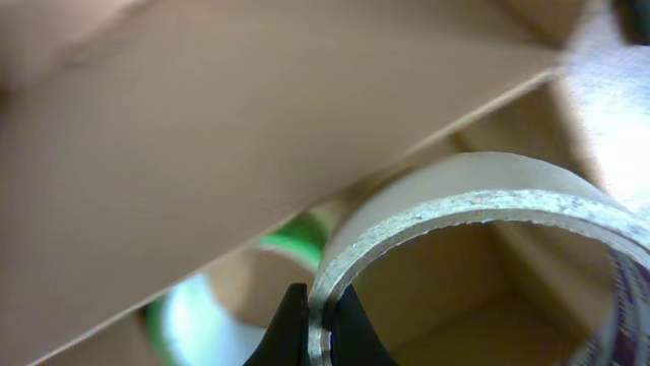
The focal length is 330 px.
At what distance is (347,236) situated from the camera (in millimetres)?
80

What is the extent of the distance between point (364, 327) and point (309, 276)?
0.125 metres

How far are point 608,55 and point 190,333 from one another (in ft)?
0.890

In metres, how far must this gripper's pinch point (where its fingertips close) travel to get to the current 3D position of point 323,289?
0.019

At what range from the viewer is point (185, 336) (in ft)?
0.617

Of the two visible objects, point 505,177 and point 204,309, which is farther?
point 204,309

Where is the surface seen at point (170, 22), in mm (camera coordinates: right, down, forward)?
(-77, -79, 160)

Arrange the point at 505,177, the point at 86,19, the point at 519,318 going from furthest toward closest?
1. the point at 519,318
2. the point at 86,19
3. the point at 505,177

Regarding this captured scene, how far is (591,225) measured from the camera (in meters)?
0.071

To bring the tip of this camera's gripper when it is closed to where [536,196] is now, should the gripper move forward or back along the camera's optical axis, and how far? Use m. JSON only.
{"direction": "back", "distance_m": 0.028}

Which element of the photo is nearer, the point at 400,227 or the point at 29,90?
the point at 400,227

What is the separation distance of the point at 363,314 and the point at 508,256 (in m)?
0.148

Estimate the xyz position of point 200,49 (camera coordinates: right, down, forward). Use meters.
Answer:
(-0.062, -0.067, 0.163)

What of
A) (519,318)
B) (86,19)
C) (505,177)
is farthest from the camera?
(519,318)

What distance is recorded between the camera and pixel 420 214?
7.1 cm

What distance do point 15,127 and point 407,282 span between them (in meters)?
0.224

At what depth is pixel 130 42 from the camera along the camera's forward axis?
162 millimetres

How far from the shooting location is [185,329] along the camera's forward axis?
0.187 m

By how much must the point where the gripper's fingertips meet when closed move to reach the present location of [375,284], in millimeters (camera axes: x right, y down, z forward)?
(29, 23, 92)

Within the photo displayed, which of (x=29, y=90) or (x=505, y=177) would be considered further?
(x=29, y=90)

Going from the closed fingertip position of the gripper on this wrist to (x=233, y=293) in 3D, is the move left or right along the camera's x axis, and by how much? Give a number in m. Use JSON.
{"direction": "left", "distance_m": 0.052}

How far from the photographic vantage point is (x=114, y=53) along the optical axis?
0.163 meters

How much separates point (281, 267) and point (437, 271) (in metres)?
0.088

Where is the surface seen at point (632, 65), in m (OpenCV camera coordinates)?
(0.159, -0.061, 0.170)

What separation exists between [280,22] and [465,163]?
0.121 metres

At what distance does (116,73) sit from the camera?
16.5 centimetres

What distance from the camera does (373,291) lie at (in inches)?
7.38
